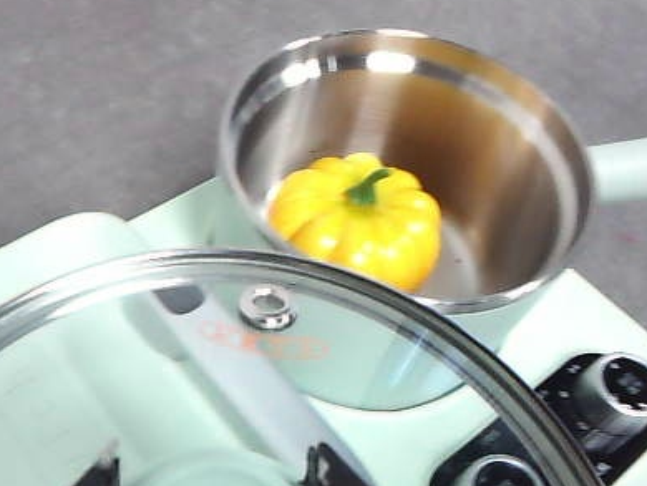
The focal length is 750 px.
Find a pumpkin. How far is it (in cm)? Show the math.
Position in the image: (355, 216)
Edges: (283, 182), (440, 245)
Span in pixels = √((440 − 283)² + (245 − 182)²) = 169 px
Actual span ≈ 7.8 cm
Distance = focal length × actual span ÷ span in pixels = 750 × 7.8 ÷ 169 = 34.6 cm
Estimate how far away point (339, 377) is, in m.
0.322
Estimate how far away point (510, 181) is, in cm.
36.1
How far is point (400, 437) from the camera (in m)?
0.331
